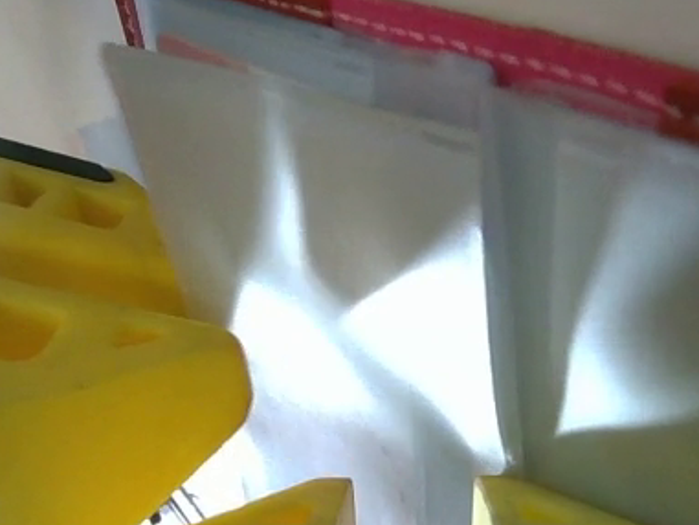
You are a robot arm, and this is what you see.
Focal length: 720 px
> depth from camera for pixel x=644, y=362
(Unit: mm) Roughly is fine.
roughly 64 millimetres
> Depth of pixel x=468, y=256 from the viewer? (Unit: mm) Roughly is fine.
roughly 75 millimetres
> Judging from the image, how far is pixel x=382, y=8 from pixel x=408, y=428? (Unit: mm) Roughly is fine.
roughly 54 millimetres
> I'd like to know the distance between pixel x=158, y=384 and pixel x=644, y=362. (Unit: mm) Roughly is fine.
roughly 58 millimetres
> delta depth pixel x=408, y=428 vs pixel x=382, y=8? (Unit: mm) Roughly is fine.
roughly 21 millimetres
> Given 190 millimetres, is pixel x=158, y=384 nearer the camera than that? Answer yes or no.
yes
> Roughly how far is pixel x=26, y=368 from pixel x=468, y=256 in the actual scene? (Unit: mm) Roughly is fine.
roughly 52 millimetres
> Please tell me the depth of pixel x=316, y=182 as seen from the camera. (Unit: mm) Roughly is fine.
roughly 86 millimetres
